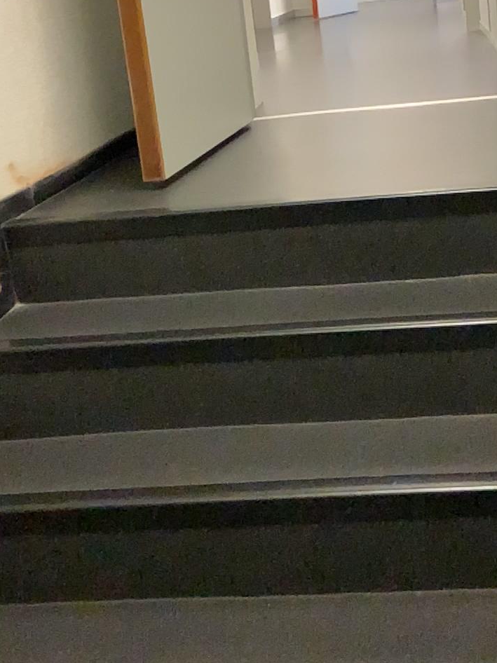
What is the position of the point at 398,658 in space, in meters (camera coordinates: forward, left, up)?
(1.58, -0.21, -0.45)

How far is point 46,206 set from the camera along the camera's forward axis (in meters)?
2.33

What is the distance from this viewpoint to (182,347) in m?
1.98

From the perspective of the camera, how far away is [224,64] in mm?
2946

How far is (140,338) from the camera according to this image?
6.57 feet

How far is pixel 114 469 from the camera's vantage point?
6.23 ft

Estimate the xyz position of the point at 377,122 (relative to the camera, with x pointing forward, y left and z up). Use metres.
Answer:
(2.97, -0.35, 0.56)

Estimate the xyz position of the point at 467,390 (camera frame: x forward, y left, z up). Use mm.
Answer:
(1891, -369, -100)

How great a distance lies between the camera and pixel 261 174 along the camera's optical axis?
246 cm

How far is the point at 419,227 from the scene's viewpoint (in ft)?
6.93

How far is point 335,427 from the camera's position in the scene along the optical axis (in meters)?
1.90

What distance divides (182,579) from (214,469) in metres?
0.17

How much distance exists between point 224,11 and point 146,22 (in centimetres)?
65

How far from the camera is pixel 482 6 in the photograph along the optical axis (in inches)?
181
